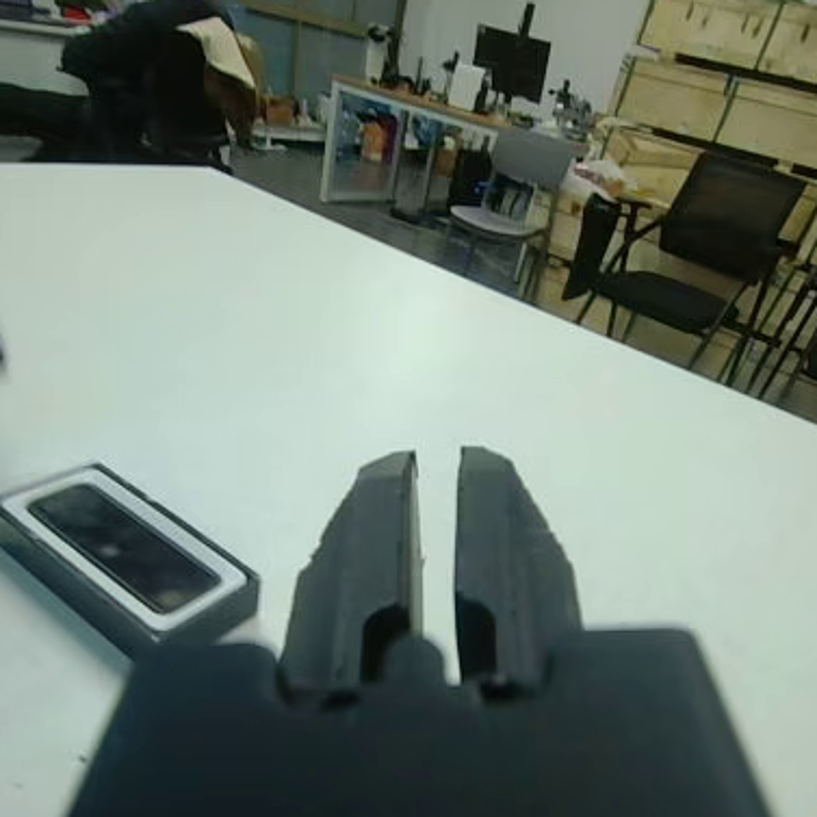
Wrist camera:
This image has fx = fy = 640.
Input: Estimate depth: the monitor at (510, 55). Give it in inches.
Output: approximately 134.6 in
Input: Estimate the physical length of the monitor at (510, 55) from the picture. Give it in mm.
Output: approximately 393 mm
